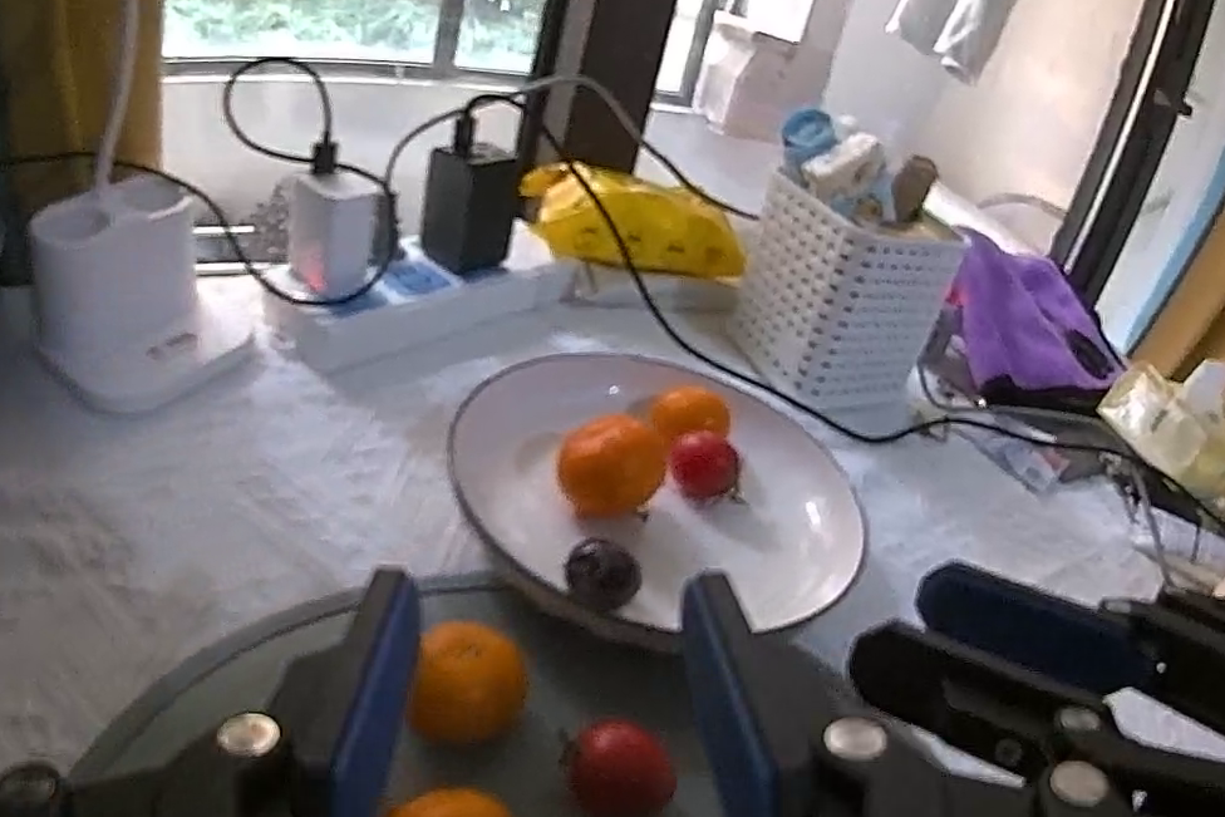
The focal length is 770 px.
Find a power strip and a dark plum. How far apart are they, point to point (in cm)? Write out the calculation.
Power strip: pixel (426, 309), depth ~ 39.8 cm
Dark plum: pixel (604, 572), depth ~ 25.9 cm
Difference across the image ~ 13.5 cm
Depth difference = 39.8 - 25.9 = 13.9 cm
Total distance = sqrt(difference across the image**2 + depth difference**2) = sqrt(13.5**2 + 13.9**2) = 19.4 cm
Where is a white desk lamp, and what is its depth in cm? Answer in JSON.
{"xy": [137, 296], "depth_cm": 32.9}
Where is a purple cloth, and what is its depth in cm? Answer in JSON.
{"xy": [1028, 315], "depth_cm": 49.3}
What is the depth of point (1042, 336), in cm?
48.2
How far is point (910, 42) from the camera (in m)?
1.466
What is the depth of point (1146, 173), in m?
0.783
